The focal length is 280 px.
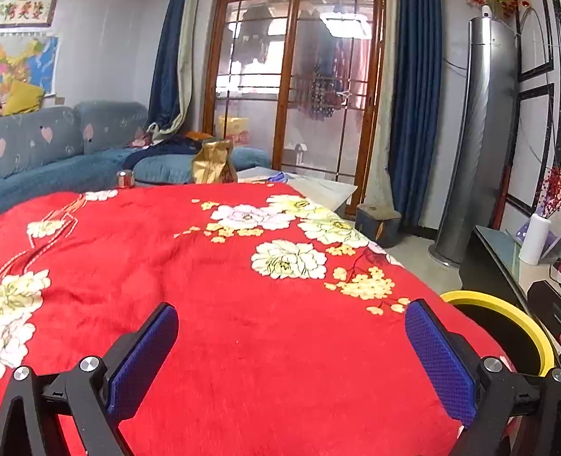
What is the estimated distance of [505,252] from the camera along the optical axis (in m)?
0.878

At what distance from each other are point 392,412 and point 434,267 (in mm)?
1747

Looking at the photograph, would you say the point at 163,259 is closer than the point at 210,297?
No

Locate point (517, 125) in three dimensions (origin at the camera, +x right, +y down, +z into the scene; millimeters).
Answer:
(1650, -730, 1327)

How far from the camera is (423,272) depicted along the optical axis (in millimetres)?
1583

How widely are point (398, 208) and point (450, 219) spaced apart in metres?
0.419

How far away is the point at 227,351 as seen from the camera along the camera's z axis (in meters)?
0.238

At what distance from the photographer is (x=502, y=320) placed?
1.343 feet

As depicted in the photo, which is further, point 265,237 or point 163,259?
point 265,237

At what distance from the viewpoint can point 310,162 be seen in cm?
255.5

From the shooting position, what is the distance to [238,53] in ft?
7.932

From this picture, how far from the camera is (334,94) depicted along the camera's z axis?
228.4cm

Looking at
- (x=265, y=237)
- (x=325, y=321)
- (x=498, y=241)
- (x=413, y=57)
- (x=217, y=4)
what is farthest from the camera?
(x=217, y=4)

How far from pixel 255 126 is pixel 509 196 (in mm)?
2312

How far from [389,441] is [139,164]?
2.158 meters

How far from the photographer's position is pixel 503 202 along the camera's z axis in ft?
4.900

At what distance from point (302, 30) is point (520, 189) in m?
2.260

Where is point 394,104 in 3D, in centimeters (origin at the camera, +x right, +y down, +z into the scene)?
(82.6, -90.5, 178.2)

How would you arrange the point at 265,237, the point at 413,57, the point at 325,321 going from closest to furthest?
1. the point at 325,321
2. the point at 265,237
3. the point at 413,57

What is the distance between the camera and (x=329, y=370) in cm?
22.4

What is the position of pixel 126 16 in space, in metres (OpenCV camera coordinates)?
(-1.849, -2.503, 2.211)

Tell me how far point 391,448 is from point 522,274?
948 mm
